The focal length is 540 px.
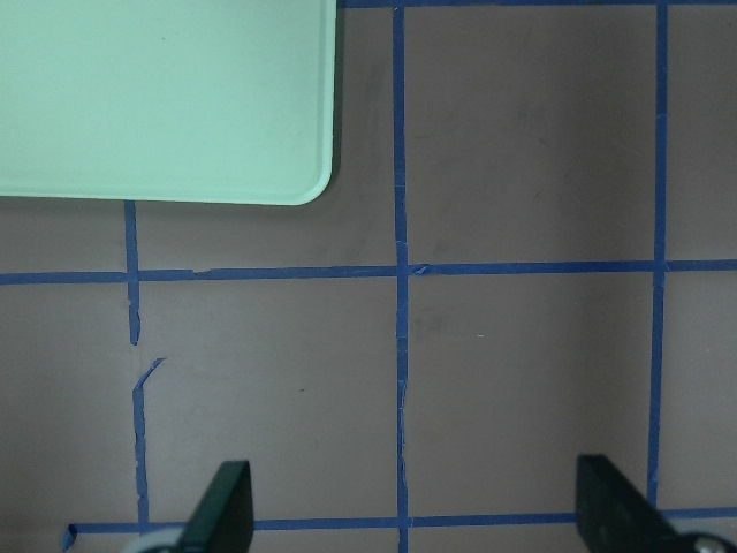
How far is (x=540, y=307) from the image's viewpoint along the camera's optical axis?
49.6cm

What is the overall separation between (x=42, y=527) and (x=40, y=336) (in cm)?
18.4

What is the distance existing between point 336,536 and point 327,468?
0.069 meters

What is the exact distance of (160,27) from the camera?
18.19 inches

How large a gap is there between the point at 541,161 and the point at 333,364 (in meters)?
0.266

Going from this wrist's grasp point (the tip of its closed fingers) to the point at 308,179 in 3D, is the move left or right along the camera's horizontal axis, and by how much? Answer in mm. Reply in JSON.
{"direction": "left", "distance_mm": 68}

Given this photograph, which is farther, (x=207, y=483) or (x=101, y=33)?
(x=207, y=483)

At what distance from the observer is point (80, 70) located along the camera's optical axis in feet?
1.521

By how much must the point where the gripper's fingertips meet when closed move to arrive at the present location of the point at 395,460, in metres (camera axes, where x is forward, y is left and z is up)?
(0.347, -0.012, -0.115)

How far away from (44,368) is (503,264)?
1.422ft

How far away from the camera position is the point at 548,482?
51.3 centimetres

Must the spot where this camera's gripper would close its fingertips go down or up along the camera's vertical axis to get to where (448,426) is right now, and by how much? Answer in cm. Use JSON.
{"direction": "down", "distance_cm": 8.3}

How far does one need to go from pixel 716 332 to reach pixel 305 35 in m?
0.466

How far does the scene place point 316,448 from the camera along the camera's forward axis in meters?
0.505

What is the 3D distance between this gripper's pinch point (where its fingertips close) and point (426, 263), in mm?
340

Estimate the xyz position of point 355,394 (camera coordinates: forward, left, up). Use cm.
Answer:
(50.0, 1.4, -10.9)

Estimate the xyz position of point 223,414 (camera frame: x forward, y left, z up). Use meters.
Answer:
(0.499, 0.136, -0.127)

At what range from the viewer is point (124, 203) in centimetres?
47.8

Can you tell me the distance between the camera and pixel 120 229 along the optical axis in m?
0.480

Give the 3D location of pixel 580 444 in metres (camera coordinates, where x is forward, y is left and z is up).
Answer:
(0.510, -0.201, -0.158)

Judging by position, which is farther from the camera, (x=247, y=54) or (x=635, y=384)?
(x=635, y=384)

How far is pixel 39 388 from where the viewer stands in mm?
492

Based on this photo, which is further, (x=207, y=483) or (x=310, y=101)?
(x=207, y=483)

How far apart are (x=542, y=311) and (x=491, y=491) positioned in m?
0.180

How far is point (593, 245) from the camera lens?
19.37 inches
